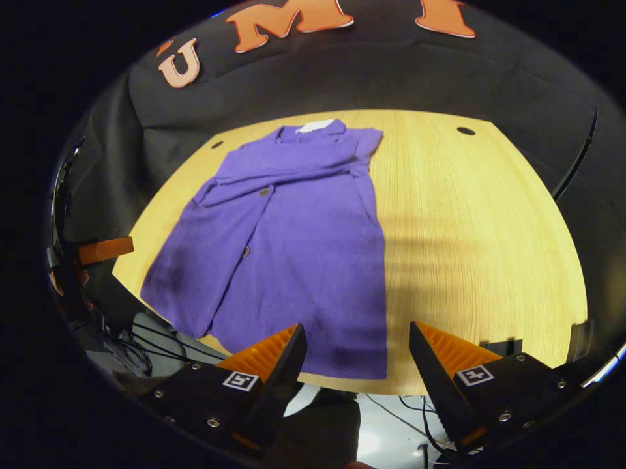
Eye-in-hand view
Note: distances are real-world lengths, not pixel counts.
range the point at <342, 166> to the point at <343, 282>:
8.8 inches.
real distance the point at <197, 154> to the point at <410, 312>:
36.7 inches.
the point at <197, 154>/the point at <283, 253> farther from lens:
The point at <197, 154>.
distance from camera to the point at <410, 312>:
7.4 inches.
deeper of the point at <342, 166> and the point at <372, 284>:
The point at <342, 166>.
